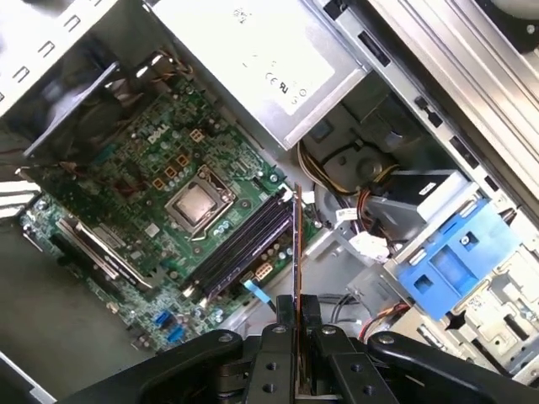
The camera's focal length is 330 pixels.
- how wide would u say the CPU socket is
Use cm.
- roughly 6.7 centimetres
